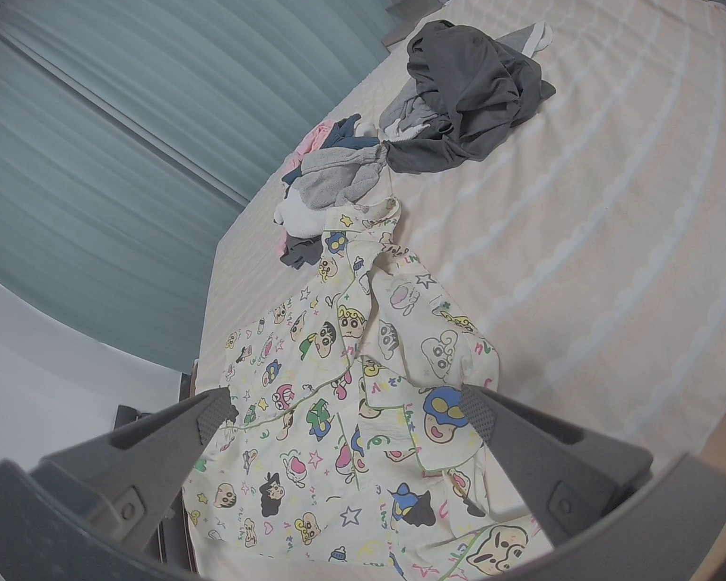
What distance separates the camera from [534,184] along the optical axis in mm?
246

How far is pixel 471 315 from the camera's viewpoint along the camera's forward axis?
246 mm

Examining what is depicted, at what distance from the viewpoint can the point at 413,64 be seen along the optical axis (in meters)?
0.335

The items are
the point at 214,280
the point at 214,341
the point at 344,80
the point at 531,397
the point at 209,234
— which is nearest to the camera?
the point at 531,397

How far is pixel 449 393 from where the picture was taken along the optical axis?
185mm

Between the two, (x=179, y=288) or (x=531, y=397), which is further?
(x=179, y=288)

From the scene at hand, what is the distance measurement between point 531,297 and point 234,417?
49.8 centimetres

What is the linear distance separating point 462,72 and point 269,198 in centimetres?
87.9

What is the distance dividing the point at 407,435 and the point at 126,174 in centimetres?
169.1

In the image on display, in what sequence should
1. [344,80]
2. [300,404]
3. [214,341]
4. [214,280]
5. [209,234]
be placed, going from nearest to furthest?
1. [300,404]
2. [214,341]
3. [214,280]
4. [344,80]
5. [209,234]

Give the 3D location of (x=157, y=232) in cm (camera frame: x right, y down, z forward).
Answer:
(-126.0, -33.8, 116.5)

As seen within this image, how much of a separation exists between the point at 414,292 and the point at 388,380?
0.329 ft

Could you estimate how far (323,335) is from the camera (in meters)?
0.328

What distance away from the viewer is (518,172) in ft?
0.873

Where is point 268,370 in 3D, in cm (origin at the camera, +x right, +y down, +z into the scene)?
(-16.9, 14.9, 41.9)

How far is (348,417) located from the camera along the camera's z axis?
276 mm

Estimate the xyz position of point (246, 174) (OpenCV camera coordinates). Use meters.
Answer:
(-0.674, -0.668, 1.226)

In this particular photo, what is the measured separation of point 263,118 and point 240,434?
1447 mm

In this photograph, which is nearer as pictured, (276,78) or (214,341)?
(214,341)

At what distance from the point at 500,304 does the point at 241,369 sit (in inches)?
19.32

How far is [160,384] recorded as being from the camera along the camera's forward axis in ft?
5.149

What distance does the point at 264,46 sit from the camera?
85.0 cm

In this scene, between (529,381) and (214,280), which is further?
(214,280)
